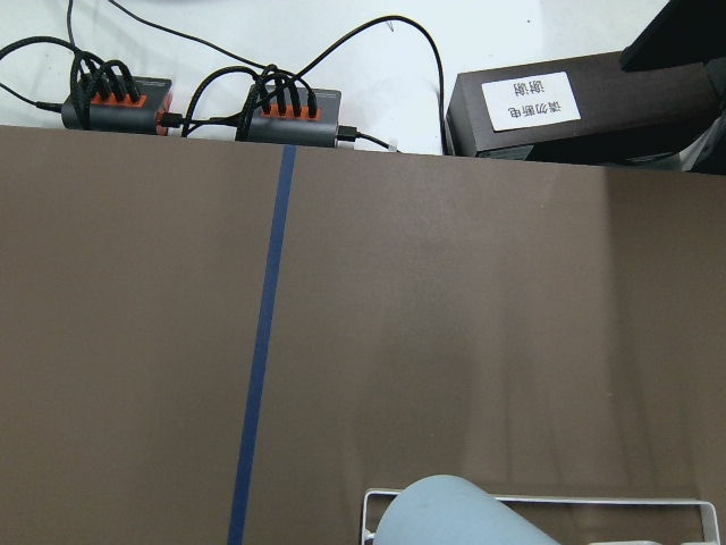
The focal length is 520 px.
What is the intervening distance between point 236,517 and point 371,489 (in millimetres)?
91

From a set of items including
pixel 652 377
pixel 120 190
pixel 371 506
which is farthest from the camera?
pixel 120 190

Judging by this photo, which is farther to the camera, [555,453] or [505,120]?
[505,120]

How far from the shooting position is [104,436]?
14.21 inches

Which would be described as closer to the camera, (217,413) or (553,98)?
(217,413)

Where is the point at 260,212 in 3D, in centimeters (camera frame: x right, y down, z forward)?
(-8.0, -4.5, 40.6)

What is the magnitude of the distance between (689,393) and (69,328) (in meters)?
0.447

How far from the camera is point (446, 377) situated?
1.226ft

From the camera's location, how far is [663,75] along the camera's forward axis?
1.584 feet

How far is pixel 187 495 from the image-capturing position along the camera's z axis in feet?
1.152

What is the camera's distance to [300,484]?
1.161 ft

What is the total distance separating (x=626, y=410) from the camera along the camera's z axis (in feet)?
1.209

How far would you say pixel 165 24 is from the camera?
577 millimetres

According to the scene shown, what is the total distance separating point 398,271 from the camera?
39.4 cm

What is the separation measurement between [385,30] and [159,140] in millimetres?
291

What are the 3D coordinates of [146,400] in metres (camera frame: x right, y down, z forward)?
(-0.152, 0.091, 0.368)

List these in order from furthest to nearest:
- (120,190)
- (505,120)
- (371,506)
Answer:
(505,120)
(120,190)
(371,506)

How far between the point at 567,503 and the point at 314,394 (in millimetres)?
186

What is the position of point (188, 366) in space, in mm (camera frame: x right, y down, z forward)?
(-125, 68, 374)

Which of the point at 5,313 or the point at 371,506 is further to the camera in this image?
the point at 5,313

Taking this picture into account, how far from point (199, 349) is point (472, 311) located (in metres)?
0.200

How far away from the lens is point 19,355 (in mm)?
375

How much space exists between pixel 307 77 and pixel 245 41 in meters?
0.083
